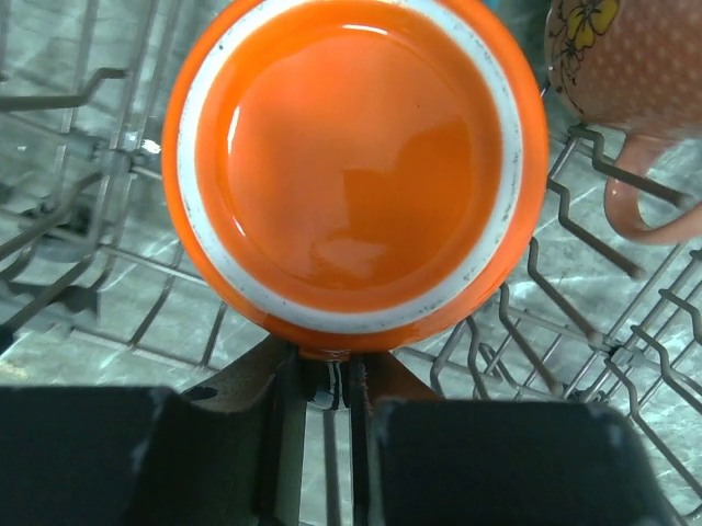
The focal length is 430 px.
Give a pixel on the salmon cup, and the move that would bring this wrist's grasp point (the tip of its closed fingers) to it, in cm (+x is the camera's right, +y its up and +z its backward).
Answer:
(625, 55), offset (9.2, 8.3, 1.7)

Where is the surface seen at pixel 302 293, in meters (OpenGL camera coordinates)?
(-0.011, -0.006, -0.098)

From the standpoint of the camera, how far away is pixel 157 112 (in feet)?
0.689

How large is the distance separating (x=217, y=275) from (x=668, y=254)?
0.298 m

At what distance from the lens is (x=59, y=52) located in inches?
7.70

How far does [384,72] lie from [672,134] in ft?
0.384

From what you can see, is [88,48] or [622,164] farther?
[88,48]

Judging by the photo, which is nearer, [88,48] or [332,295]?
[332,295]

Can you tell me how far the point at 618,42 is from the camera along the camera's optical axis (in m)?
0.133

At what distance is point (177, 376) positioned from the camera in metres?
0.280

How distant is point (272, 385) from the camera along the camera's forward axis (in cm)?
8.2

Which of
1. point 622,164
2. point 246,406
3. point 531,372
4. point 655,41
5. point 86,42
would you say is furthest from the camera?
point 531,372

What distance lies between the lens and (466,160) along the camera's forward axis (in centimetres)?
9.2

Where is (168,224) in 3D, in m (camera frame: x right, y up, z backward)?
(-0.100, 0.023, -0.235)

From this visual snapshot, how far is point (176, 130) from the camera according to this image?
9.4 centimetres

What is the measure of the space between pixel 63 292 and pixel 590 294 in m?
0.298

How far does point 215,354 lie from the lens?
0.275m

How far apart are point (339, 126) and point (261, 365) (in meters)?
0.055
